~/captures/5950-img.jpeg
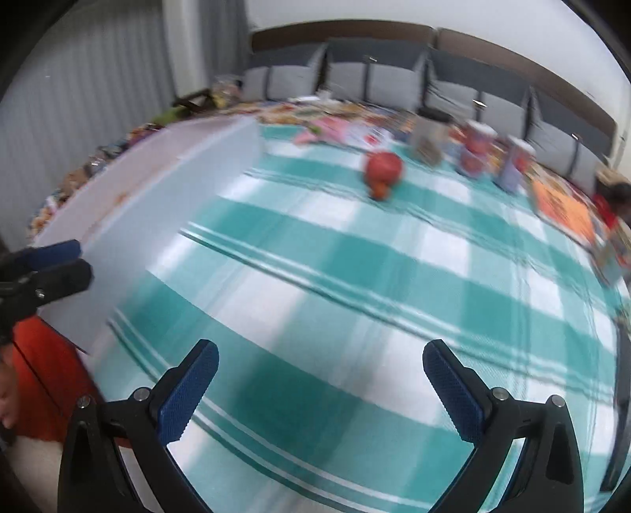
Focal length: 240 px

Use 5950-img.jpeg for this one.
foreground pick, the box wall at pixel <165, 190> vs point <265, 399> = Point <265, 399>.
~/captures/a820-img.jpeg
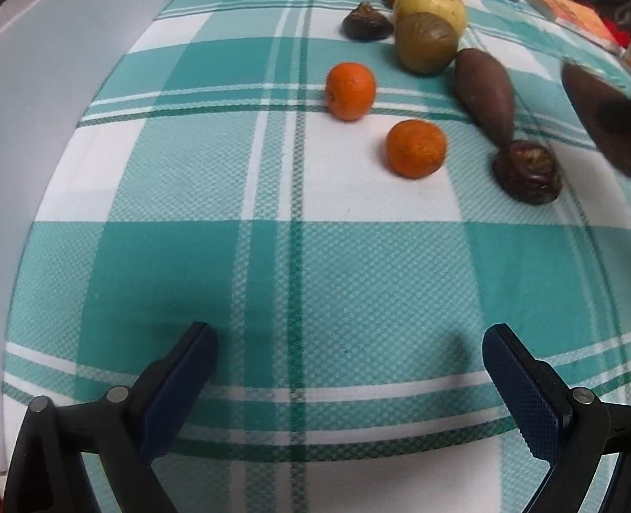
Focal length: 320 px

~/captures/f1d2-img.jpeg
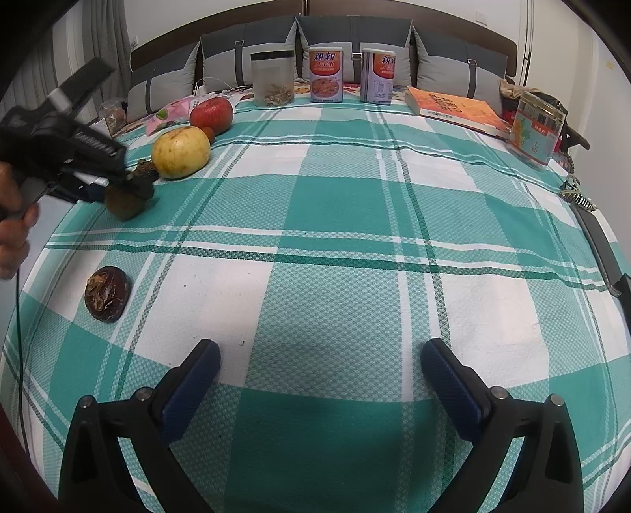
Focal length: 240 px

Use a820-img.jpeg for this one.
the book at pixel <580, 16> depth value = 34 centimeters.
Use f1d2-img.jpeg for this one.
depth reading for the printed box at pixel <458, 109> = 34 centimeters.
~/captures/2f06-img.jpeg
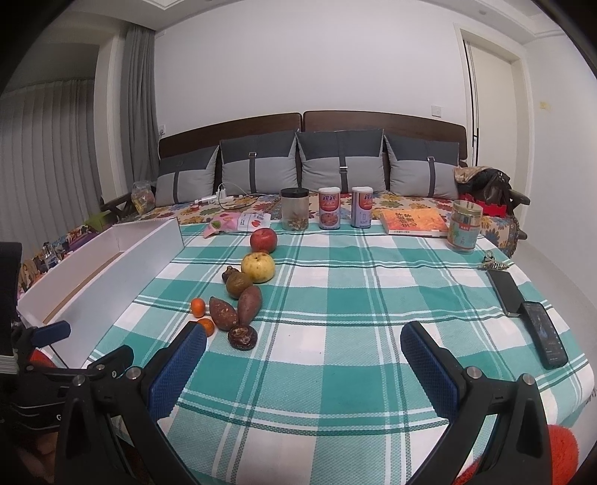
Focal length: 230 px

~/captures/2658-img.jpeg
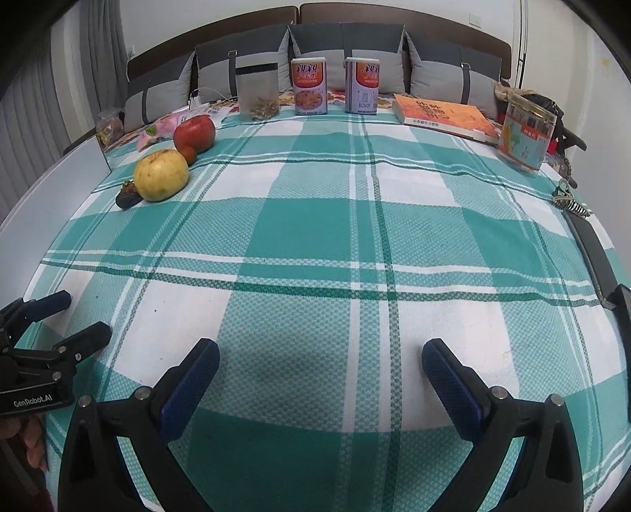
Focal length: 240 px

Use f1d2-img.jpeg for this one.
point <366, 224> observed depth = 16 centimeters.
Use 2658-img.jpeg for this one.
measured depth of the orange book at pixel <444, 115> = 35 centimeters.
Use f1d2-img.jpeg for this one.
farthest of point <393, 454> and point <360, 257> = Point <360, 257>.
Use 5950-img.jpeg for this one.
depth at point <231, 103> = 122 centimeters.
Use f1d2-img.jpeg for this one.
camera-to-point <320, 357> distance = 11 centimeters.
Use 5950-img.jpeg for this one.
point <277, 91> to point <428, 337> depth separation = 93 centimeters.
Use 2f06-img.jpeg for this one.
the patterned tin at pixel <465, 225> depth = 48 centimeters.
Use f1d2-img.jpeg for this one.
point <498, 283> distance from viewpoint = 13 centimeters.
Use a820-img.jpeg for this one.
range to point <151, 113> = 18 centimeters.
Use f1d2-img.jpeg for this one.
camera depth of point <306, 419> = 9 centimeters.
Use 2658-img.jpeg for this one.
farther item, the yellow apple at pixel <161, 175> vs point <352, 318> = The yellow apple at pixel <161, 175>.
